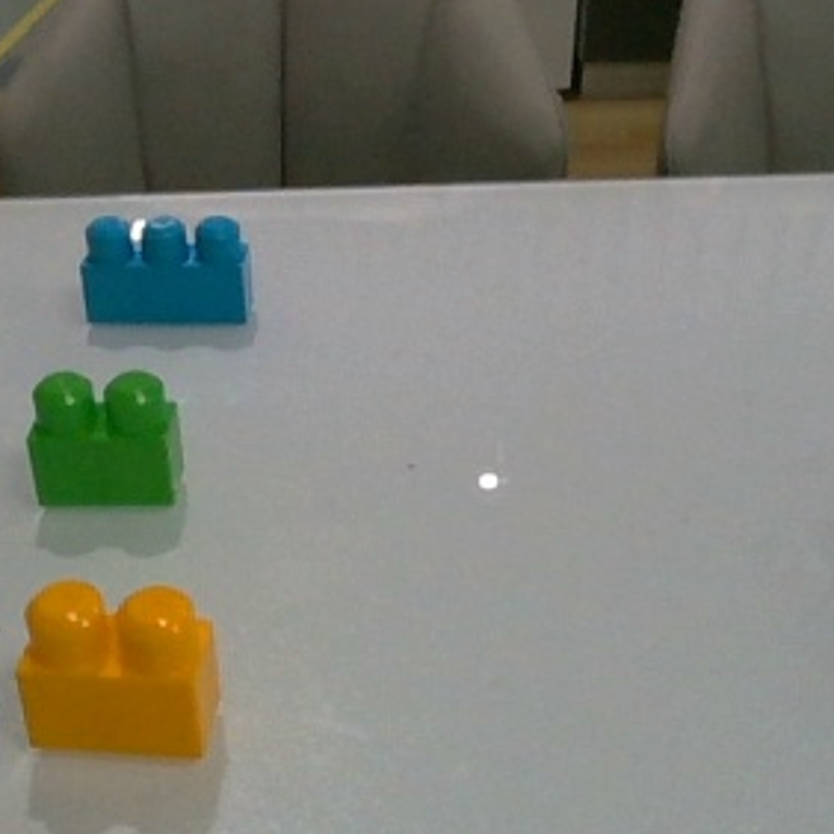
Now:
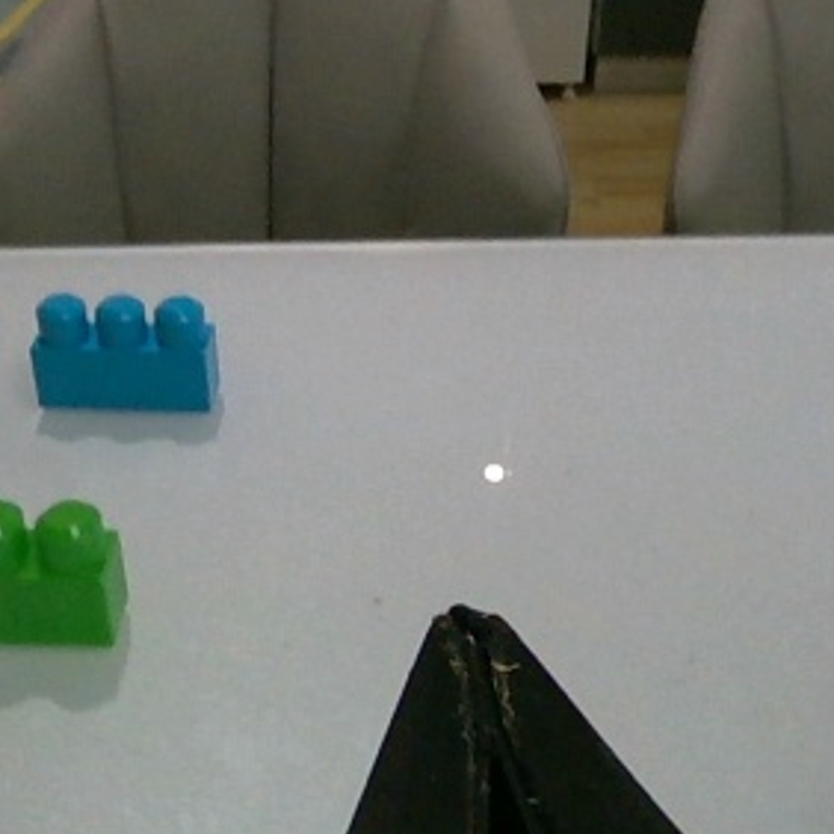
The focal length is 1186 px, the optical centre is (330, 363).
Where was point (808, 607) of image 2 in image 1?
[801, 464]
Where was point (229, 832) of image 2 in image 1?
[291, 641]
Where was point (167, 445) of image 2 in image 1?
[207, 351]
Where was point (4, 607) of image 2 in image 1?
[75, 469]
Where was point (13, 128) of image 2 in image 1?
[41, 95]
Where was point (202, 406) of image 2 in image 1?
[238, 318]
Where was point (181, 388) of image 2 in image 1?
[220, 301]
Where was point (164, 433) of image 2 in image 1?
[203, 341]
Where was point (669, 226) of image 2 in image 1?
[662, 170]
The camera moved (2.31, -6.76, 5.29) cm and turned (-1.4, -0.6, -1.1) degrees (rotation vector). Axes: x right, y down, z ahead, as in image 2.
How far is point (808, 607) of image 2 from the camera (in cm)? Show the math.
In image 1: (801, 464)
Lens distortion: small
With the camera's turn undone = (801, 464) rotated by (1.4, 0.6, 1.1) degrees = (813, 444)
Disparity in y = 444 - 607 = -163 px
Pixels from centre = 444 - 363 = 81 px
Depth = (focal length × move down - pixels from centre × move ahead) / disparity = (1186 × (-6.76) - 81 × 5.29) / (-163) = (-8017.36 - 428.49) / (-163) = -8445.85 / (-163) = 51.8 cm
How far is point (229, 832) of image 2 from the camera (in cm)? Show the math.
In image 1: (291, 641)
Lens distortion: small
With the camera's turn undone = (291, 641) rotated by (1.4, 0.6, 1.1) degrees = (299, 610)
Disparity in y = 610 - 832 = -222 px
Pixels from centre = 610 - 363 = 247 px
Depth = (focal length × move down - pixels from centre × move ahead) / disparity = (1186 × (-6.76) - 247 × 5.29) / (-222) = (-8017.36 - 1306.63) / (-222) = -9323.99 / (-222) = 42.0 cm
